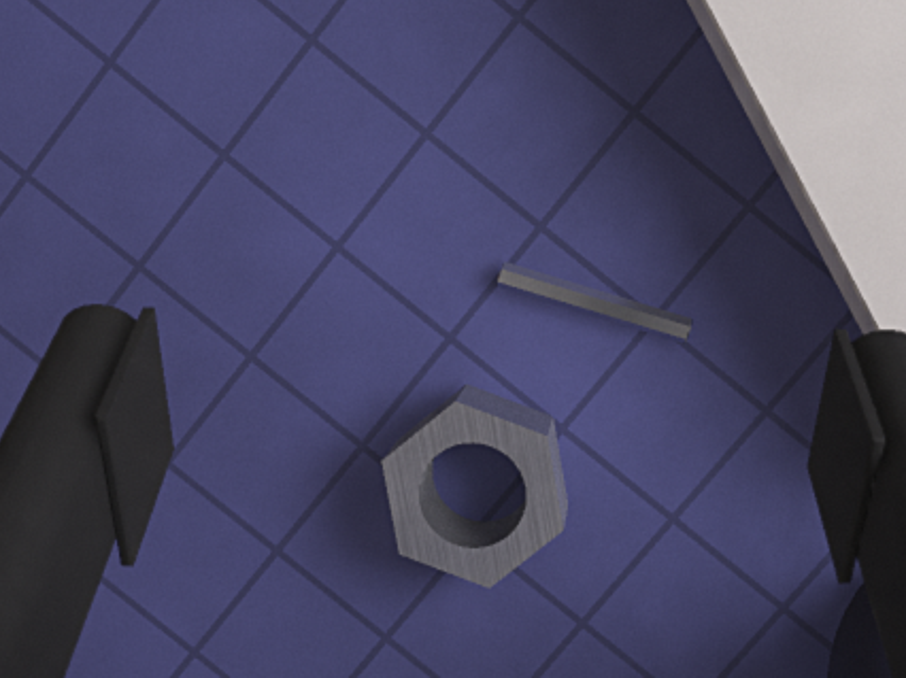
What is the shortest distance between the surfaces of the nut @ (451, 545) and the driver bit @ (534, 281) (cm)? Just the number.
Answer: 2.5
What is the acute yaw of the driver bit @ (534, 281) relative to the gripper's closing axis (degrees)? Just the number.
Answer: 14
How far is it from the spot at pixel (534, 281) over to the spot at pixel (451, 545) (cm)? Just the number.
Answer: 6.4
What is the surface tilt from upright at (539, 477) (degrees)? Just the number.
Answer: 90
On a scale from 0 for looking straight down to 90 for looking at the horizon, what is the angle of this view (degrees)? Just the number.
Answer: 12
